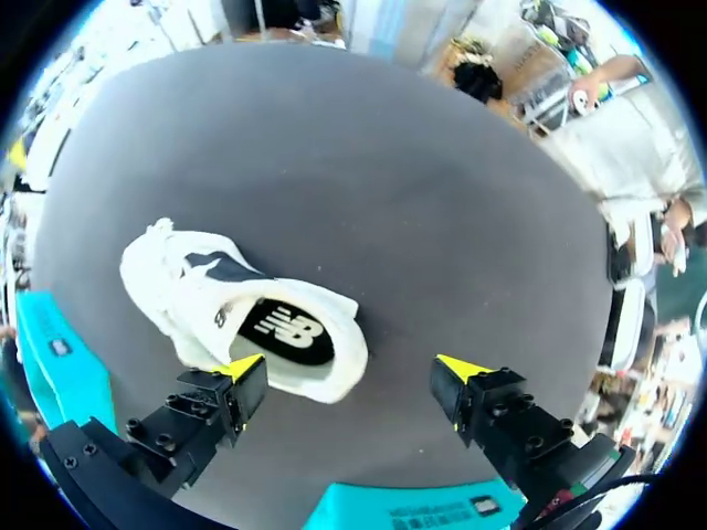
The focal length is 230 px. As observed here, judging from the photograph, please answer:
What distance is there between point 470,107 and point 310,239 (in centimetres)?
33.5

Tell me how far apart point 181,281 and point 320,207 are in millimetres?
161

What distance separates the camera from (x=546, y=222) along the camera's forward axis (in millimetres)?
282

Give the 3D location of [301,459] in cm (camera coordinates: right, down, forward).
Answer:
(-6.7, 25.1, 22.9)

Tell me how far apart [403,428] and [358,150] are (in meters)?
0.351

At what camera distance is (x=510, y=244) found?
0.270 m

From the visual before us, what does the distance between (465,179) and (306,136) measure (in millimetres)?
212

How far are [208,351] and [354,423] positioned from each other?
0.637 ft

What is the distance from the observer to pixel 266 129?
24.5 centimetres

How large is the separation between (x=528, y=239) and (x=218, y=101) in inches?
20.14

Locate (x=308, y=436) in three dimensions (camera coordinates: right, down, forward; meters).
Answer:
(-0.053, 0.206, 0.233)

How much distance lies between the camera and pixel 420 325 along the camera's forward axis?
25.2 cm

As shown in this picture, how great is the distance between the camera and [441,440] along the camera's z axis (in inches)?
9.74

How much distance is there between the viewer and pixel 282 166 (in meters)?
0.245

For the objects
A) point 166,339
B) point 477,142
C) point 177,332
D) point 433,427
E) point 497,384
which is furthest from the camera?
point 477,142

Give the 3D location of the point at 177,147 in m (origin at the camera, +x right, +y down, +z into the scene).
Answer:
(-0.250, -0.177, 0.231)

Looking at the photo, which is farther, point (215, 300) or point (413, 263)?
point (413, 263)

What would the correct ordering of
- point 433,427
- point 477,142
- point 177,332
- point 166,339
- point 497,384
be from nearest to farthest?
1. point 497,384
2. point 177,332
3. point 166,339
4. point 433,427
5. point 477,142

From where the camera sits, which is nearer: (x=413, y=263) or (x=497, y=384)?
(x=497, y=384)

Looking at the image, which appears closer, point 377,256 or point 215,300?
point 215,300

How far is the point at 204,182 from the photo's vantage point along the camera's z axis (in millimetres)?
235

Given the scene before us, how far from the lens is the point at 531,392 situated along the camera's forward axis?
0.874ft

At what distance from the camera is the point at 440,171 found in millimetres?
264
